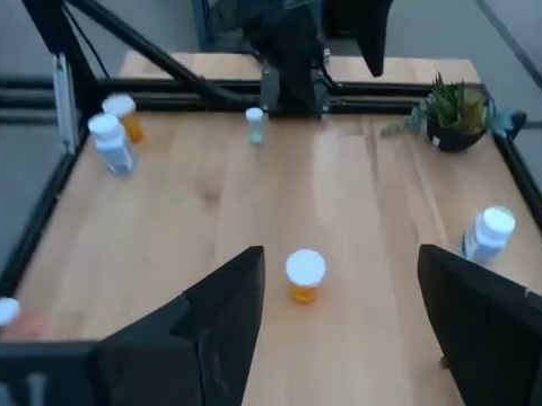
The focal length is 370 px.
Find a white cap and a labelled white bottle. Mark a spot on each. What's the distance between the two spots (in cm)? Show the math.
White cap: at (305, 261), depth ~ 42.0 cm
Labelled white bottle: at (486, 237), depth ~ 45.5 cm
Offset across the image ~ 22.7 cm
Depth offset = 45.5 - 42.0 = 3.5 cm
Straight-line distance = sqrt(offset across the image**2 + depth offset**2) = sqrt(22.7**2 + 3.5**2) = 23.0 cm
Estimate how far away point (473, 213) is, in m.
0.560
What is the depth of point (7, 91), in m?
0.669
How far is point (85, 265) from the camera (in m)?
0.472
